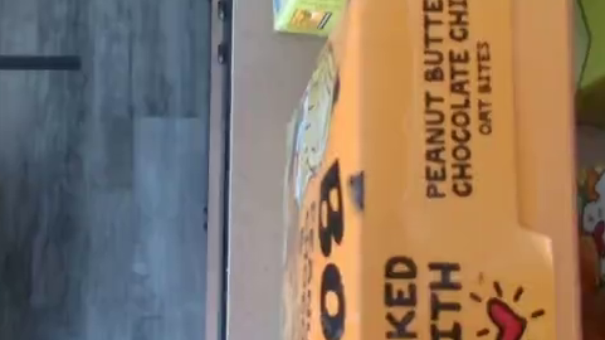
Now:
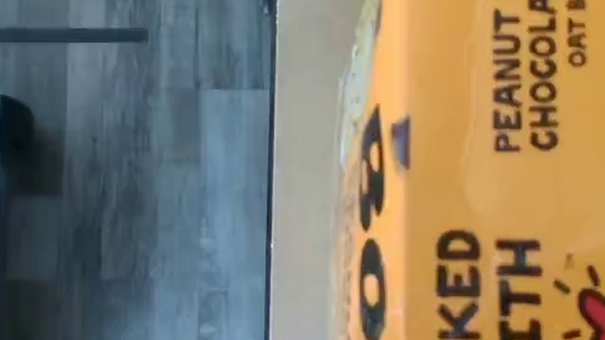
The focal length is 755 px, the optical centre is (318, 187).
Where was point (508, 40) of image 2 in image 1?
[436, 114]
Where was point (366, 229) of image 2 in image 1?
[327, 256]
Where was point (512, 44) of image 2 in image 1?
[438, 117]
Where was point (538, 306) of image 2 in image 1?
[459, 312]
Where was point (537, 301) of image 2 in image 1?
[458, 308]
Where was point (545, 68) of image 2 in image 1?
[462, 135]
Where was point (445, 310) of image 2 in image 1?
[391, 316]
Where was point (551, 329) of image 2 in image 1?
[468, 329]
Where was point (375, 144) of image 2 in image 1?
[334, 189]
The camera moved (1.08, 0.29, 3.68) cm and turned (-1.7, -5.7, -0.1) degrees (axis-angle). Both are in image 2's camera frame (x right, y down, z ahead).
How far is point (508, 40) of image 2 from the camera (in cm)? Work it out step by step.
Match in image 1: (436, 114)
Lens distortion: small
With the camera's turn undone = (436, 114) rotated by (1.7, 5.7, 0.1) degrees = (515, 90)
Parallax in y = 90 − 40 = 50 px
Pixels from centre = 90 − 187 = -97 px
Depth = (focal length × move down − pixels from centre × move ahead) ÷ parallax = (755 × 0.29 − (-97) × 3.68) ÷ 50 = (218.95 − (-356.96)) ÷ 50 = 575.91 ÷ 50 = 11.5 cm
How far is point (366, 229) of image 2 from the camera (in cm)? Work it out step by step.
Match in image 1: (327, 256)
Lens distortion: small
With the camera's turn undone = (327, 256) rotated by (1.7, 5.7, 0.1) degrees = (402, 234)
Parallax in x = 402 − 366 = 36 px
Pixels from centre = 402 − 318 = 84 px
Depth = (focal length × move right − pixels from centre × move ahead) ÷ parallax = (755 × 1.08 − 84 × 3.68) ÷ 36 = (815.4 − 309.12) ÷ 36 = 506.28 ÷ 36 = 14.1 cm
